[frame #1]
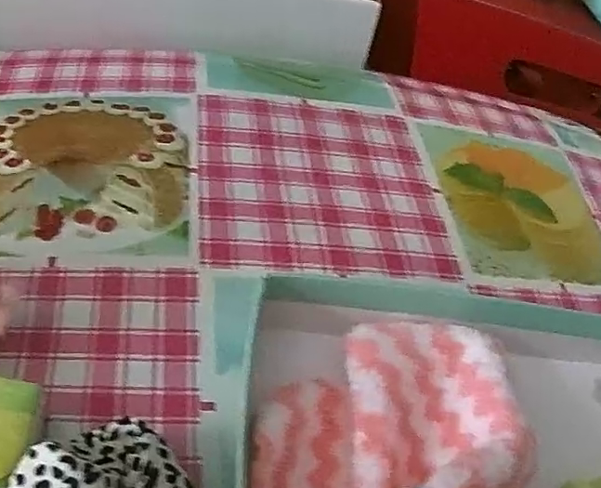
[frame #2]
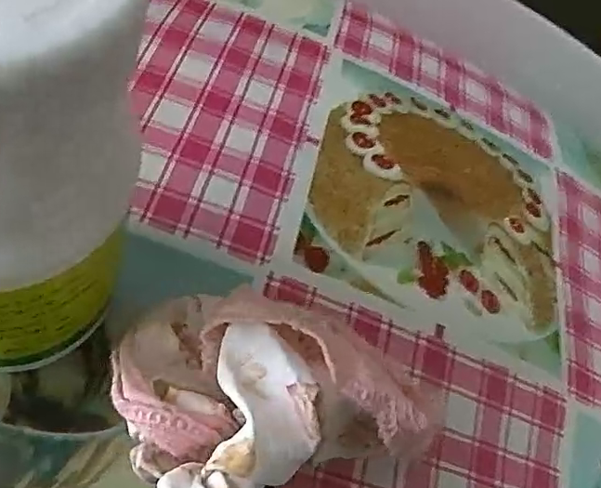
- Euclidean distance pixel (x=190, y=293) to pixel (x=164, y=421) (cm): 6
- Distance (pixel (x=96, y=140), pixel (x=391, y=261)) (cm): 13
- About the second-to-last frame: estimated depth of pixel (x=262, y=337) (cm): 20
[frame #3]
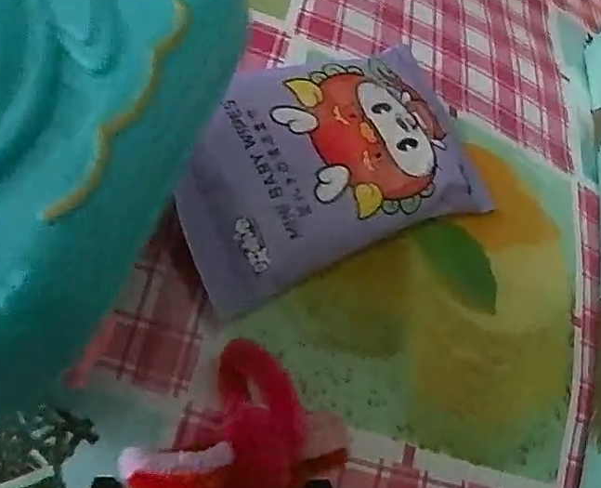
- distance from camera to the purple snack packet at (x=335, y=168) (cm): 15
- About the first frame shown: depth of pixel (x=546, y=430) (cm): 21
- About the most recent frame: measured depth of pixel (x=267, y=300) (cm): 14
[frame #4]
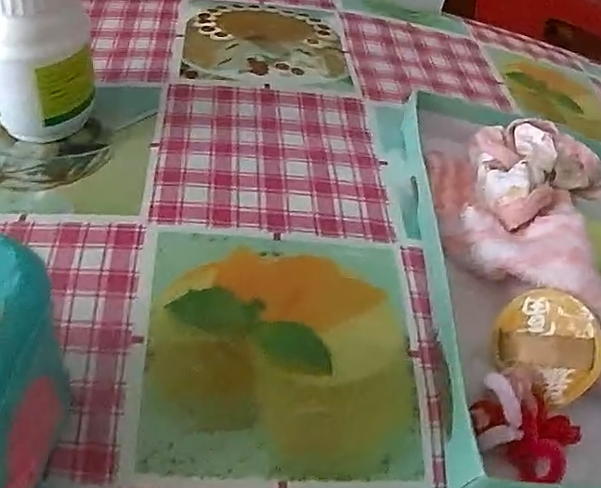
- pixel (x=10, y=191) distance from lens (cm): 26
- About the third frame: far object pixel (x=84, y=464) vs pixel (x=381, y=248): pixel (x=381, y=248)
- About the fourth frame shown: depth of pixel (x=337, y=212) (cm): 29
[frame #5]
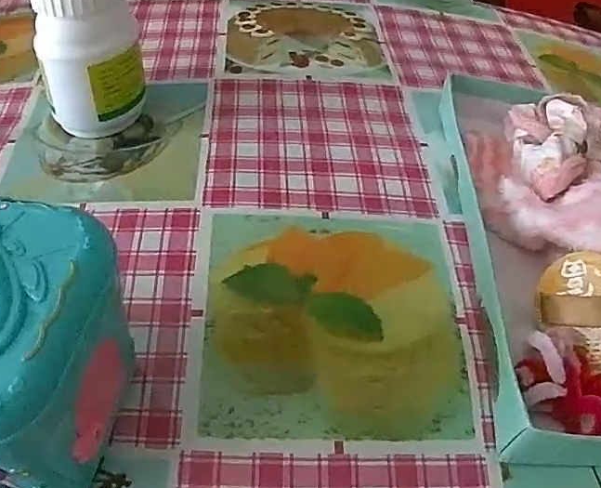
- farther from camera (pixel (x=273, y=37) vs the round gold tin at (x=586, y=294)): pixel (x=273, y=37)
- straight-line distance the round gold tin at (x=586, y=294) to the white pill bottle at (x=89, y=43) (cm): 26
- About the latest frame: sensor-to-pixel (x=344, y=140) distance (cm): 33
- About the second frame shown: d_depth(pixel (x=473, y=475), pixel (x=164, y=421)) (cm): 6
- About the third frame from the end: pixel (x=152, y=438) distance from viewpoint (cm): 12
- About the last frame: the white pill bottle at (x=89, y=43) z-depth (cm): 27
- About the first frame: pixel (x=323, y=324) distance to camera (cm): 21
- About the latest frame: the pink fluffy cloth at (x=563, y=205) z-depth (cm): 25
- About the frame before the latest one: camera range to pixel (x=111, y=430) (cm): 20
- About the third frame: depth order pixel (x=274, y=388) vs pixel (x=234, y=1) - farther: pixel (x=274, y=388)
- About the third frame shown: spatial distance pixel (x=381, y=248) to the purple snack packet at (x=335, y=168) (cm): 3
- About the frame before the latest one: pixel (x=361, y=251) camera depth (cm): 27
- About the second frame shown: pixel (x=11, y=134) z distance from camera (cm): 7
